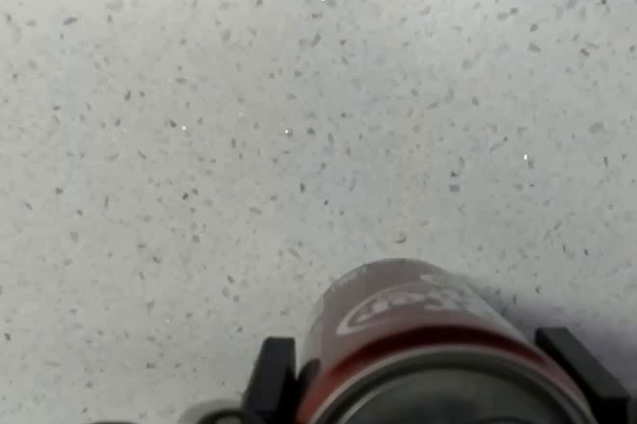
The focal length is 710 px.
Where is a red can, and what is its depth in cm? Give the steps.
Position in the image: (446, 411)
Edges: (306, 390), (578, 390)
Span in the image = 578 - 306 = 272 px
Real span ≈ 4.8 cm
Depth = focal length · real span / span in the image = 710 · 4.8 / 272 = 12.5 cm
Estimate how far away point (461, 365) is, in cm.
12.3
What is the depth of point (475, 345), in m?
0.124
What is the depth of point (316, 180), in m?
0.225
